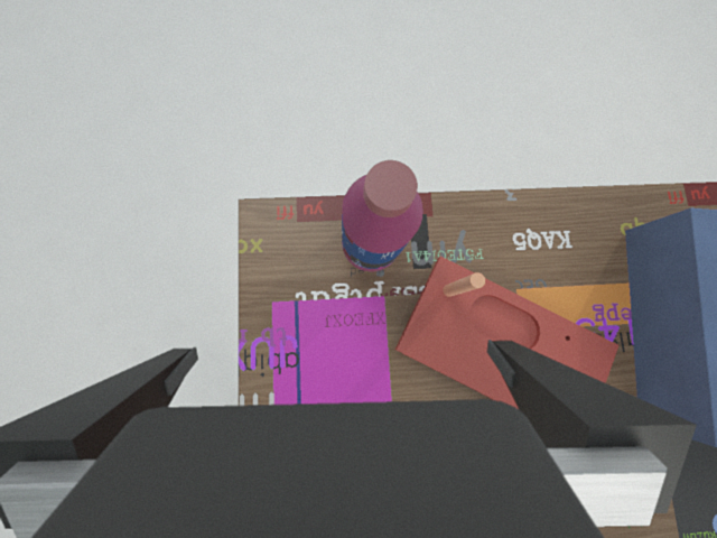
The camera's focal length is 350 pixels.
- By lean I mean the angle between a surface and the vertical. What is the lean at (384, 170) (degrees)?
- 90 degrees
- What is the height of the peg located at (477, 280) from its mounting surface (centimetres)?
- 6.9 centimeters
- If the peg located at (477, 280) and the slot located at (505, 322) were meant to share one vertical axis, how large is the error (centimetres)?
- 5.8 centimeters
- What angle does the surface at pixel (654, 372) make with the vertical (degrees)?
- 0 degrees
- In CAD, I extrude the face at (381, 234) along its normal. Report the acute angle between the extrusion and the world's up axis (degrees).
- 62 degrees
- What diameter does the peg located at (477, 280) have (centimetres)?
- 1.1 centimeters
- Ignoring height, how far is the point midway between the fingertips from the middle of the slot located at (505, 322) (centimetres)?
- 14.7 centimeters
